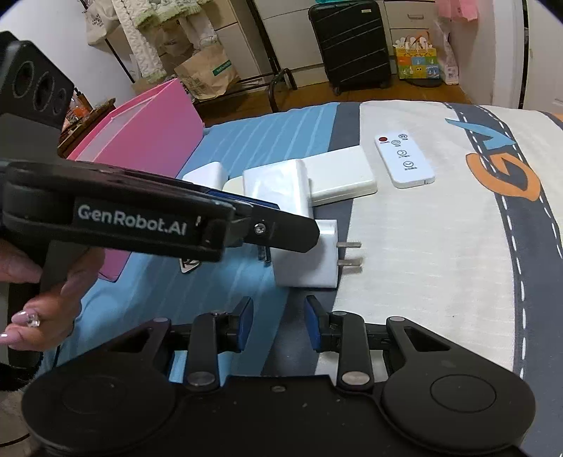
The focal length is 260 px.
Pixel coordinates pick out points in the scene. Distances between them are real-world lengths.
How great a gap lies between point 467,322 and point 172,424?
0.157m

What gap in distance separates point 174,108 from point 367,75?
1221mm

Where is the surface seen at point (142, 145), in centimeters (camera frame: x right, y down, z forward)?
(-16.6, -12.3, 27.7)

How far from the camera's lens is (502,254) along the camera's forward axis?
132 mm

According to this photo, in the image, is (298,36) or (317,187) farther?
(298,36)

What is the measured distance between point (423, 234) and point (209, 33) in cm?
167.8

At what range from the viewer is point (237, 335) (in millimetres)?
93

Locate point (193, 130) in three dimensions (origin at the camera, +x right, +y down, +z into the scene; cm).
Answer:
(-12.7, -17.4, 35.9)

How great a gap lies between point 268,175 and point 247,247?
0.062m

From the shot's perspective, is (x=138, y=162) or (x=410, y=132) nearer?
(x=410, y=132)

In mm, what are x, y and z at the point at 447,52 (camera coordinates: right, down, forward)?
(918, -1040, 897)

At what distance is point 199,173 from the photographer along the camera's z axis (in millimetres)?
275

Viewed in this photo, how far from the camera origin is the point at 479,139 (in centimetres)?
19.7

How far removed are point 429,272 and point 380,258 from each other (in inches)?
1.41

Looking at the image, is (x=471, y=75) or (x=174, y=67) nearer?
(x=471, y=75)

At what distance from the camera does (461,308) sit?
127 mm

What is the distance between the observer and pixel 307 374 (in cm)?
13.8

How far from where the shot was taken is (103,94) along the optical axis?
3.951ft

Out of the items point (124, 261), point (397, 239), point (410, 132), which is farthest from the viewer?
point (124, 261)

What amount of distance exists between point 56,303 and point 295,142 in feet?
0.920

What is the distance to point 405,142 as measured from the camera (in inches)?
8.84

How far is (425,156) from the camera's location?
0.677 feet

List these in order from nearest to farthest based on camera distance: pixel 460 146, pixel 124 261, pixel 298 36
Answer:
pixel 460 146 → pixel 124 261 → pixel 298 36
